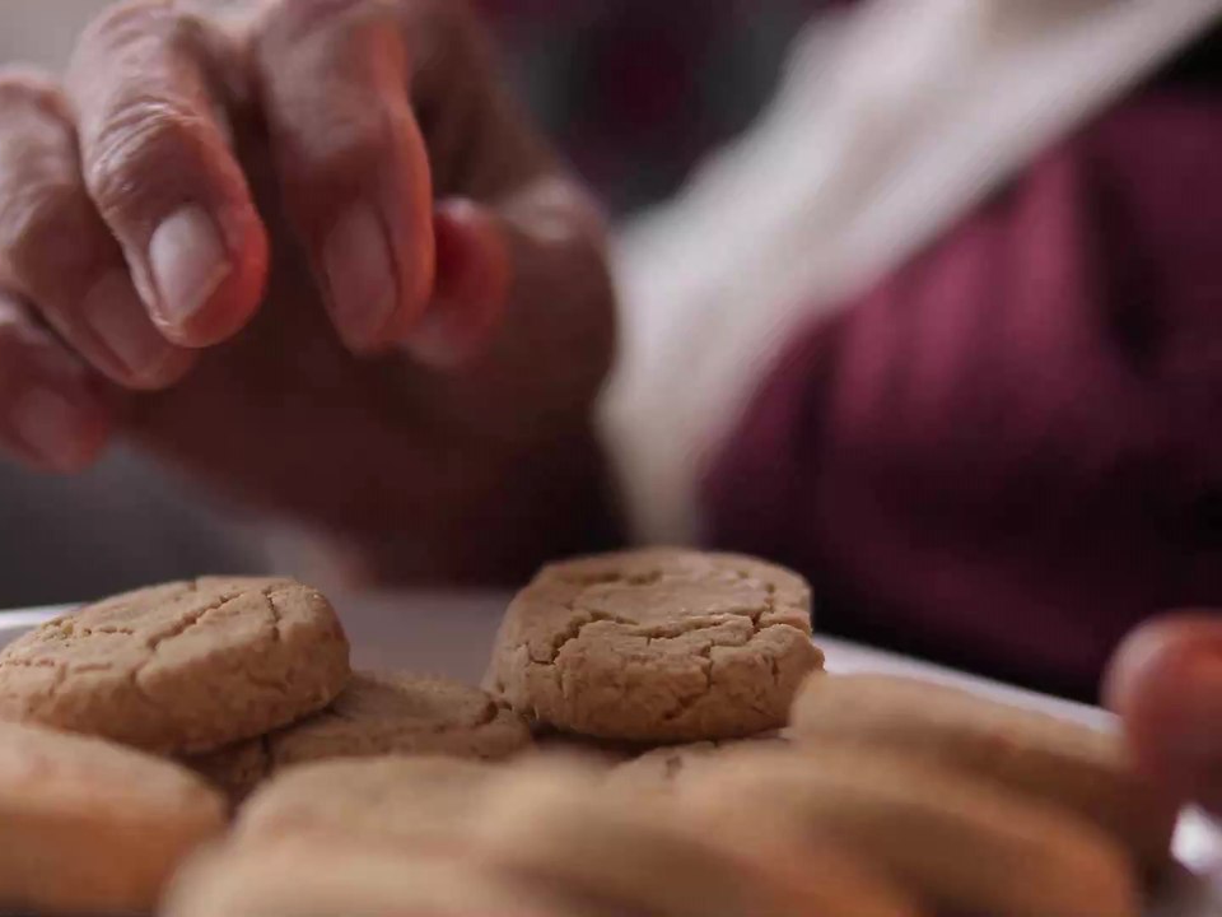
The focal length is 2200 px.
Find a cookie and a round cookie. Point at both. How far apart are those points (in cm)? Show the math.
Cookie: pixel (923, 829), depth: about 24.6 cm
Round cookie: pixel (9, 813), depth: about 25.3 cm
Difference in the image plane: about 10.4 cm
Depth difference = 25.3 - 24.6 = 0.7 cm
Distance = sqrt(difference in the image plane^2 + depth difference^2) = sqrt(10.4^2 + 0.7^2) = 10.4 cm
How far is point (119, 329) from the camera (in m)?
0.350
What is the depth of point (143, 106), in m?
0.347
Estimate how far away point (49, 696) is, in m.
0.292
